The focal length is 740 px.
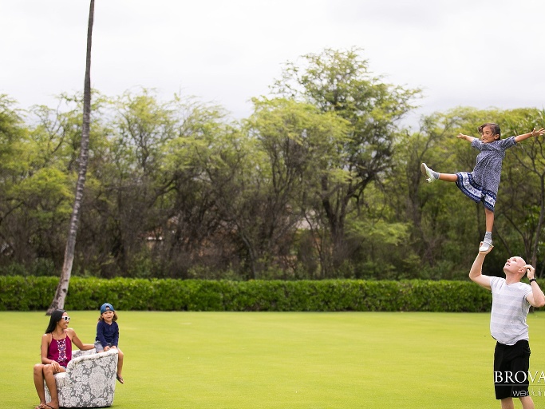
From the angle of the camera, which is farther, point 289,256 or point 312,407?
point 289,256

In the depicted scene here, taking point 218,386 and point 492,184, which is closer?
point 492,184

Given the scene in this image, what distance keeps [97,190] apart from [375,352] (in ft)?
72.7

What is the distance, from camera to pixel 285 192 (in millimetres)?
36245

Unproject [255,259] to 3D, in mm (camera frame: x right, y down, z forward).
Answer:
(-805, 2628, 35793)

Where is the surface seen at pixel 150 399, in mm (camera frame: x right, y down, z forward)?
(-1599, 2556, 9769)

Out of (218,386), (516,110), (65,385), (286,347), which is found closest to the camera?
(65,385)

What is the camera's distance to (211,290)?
29498 millimetres

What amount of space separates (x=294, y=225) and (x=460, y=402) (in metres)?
27.8

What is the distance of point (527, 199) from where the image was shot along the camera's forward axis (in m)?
36.2

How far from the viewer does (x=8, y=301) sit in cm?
2676

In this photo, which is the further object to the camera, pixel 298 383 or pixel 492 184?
pixel 298 383

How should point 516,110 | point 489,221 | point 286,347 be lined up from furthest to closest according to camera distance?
1. point 516,110
2. point 286,347
3. point 489,221

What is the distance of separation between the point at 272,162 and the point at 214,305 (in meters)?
9.15

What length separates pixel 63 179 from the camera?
3155 cm

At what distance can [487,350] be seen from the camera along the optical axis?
53.3 ft

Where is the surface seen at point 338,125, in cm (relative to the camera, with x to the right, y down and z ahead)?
(319, -382, 3581)

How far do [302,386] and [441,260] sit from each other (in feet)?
93.9

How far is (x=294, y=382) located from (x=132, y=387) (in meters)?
2.44

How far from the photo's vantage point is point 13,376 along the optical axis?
11.5 metres

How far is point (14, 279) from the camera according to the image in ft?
87.5

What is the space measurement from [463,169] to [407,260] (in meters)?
5.44

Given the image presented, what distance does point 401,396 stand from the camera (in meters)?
10.2
